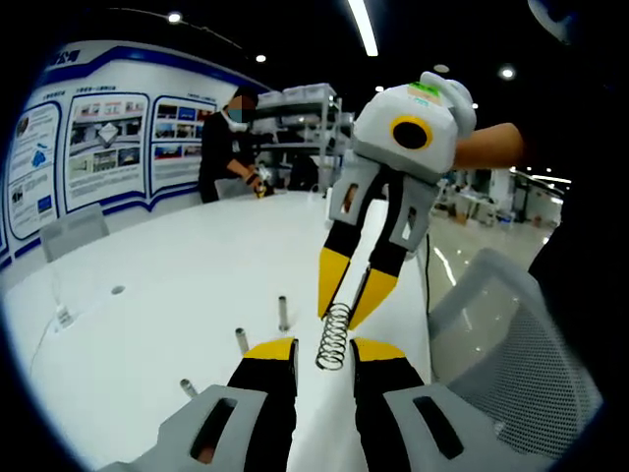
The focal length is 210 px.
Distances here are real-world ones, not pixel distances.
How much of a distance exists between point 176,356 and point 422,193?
34.4 centimetres

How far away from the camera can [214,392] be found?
47 millimetres

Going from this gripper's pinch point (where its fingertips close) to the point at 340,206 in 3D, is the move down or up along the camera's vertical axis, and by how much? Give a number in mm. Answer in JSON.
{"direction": "up", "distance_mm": 84}

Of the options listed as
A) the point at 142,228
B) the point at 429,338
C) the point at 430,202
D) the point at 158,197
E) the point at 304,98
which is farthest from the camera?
the point at 304,98

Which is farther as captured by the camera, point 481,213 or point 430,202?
point 481,213

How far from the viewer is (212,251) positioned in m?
0.529

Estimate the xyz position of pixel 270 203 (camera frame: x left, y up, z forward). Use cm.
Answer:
(29.9, 23.1, 122.5)

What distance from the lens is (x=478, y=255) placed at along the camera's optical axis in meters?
0.276

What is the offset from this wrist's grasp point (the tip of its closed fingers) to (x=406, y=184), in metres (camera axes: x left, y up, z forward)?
(-0.064, 0.103, 0.034)

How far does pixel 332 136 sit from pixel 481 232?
12.215 feet

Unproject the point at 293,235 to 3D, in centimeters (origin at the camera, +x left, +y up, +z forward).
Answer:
(8.9, 1.9, 69.1)

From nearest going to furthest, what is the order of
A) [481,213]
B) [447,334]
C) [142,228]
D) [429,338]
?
[447,334]
[429,338]
[142,228]
[481,213]

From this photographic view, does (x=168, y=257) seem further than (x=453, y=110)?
Yes

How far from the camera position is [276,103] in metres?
2.188

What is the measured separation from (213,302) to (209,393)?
330 mm

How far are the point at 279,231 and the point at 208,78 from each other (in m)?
2.616

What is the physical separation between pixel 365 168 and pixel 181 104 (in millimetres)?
2618

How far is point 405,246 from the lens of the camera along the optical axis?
0.456ft

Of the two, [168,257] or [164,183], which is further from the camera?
[164,183]

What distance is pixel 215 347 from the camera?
23.6cm

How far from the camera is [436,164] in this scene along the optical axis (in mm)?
123

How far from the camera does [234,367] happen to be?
212 millimetres

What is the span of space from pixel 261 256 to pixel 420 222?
0.447 meters

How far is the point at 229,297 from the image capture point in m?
0.350

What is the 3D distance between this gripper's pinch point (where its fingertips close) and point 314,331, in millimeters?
192

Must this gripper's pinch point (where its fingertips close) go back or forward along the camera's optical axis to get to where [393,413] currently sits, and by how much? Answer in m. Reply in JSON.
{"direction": "back", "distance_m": 0.072}

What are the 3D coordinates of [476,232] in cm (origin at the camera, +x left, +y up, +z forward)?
(-334.9, 18.4, 355.4)
